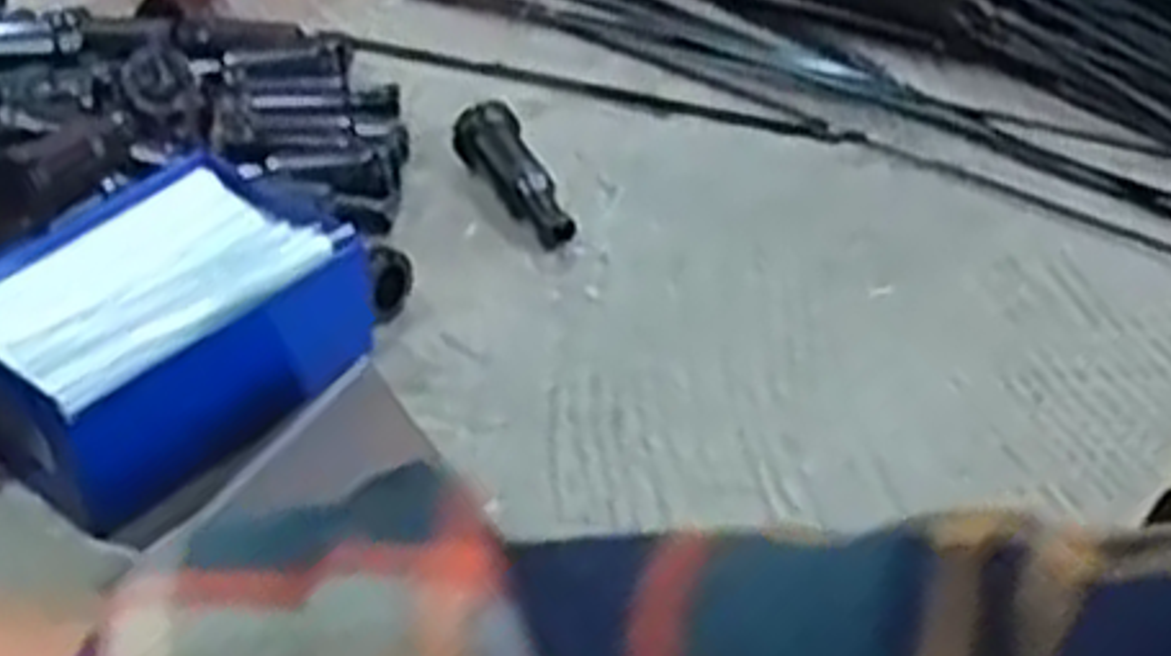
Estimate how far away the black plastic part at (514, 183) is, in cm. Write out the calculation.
Endpoints: (469, 106), (552, 250)
True size ≈ 5.7 cm
Size in the image = √((552 - 469)² + (250 - 106)²) = 166 px
Focal length ≈ 1690 px
Distance = focal length · true size / size in the image = 1690 · 5.7 / 166 = 58.0 cm
